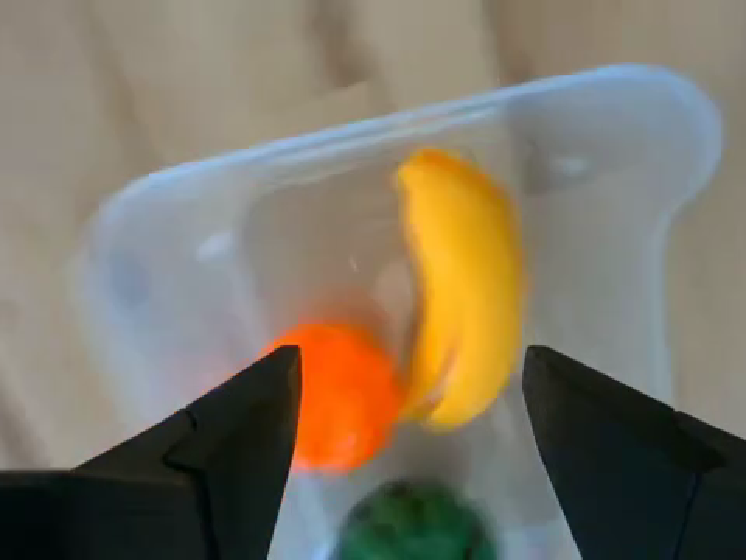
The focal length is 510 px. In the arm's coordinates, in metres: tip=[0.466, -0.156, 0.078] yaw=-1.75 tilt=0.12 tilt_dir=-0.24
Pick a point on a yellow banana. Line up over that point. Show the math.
Yellow banana: pixel (463, 280)
Going straight down, the gripper lands at: (403, 286)
Gap right in the image ≈ 0.015 m
Gap up in the image ≈ 0.012 m
Image right, in the arm's axes = (cos(yaw), sin(yaw)) = (cos(-1.75), sin(-1.75)) = (-0.178, -0.984)
Image up, in the arm's axes = (-sin(yaw), cos(yaw)) = (0.984, -0.178)
Move = gap right × image right + gap up × image up = 0.015 × (-0.178, -0.984) + 0.012 × (0.984, -0.178) = (0.009, -0.017) m
Goal = tip + move = (0.466, -0.156) + (0.009, -0.017) = (0.475, -0.173) m
Distance to move = √(0.009² + (-0.017)²) = 0.019 m
Lined up before moving (within 0.02 m)? 0.019 < 0.02, so yes
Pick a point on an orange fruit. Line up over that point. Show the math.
Orange fruit: pixel (334, 394)
Going straight down, the gripper lands at: (403, 286)
Gap right in the image ≈ -0.023 m
Gap up in the image ≈ -0.024 m
Image right, in the arm's axes = (cos(yaw), sin(yaw)) = (cos(-1.75), sin(-1.75)) = (-0.178, -0.984)
Image up, in the arm's axes = (-sin(yaw), cos(yaw)) = (0.984, -0.178)
Move = gap right × image right + gap up × image up = -0.023 × (-0.178, -0.984) + (-0.024) × (0.984, -0.178) = (-0.020, 0.027) m
Goal = tip + move = (0.466, -0.156) + (-0.020, 0.027) = (0.446, -0.129) m
Distance to move = √((-0.020)² + 0.027²) = 0.034 m
Lined up before moving (within 0.02 m)? 0.034 ≥ 0.02, so no
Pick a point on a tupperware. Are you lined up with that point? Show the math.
Tupperware: pixel (156, 234)
Going straight down, the gripper lands at: (403, 286)
Gap right in the image ≈ -0.090 m
Gap up in the image ≈ 0.021 m
Image right, in the arm's axes = (cos(yaw), sin(yaw)) = (cos(-1.75), sin(-1.75)) = (-0.178, -0.984)
Image up, in the arm's axes = (-sin(yaw), cos(yaw)) = (0.984, -0.178)
Move = gap right × image right + gap up × image up = -0.090 × (-0.178, -0.984) + 0.021 × (0.984, -0.178) = (0.037, 0.085) m
Goal = tip + move = (0.466, -0.156) + (0.037, 0.085) = (0.503, -0.071) m
Distance to move = √(0.037² + 0.085²) = 0.093 m
Lined up (within 0.02 m)? 0.093 ≥ 0.02, so no
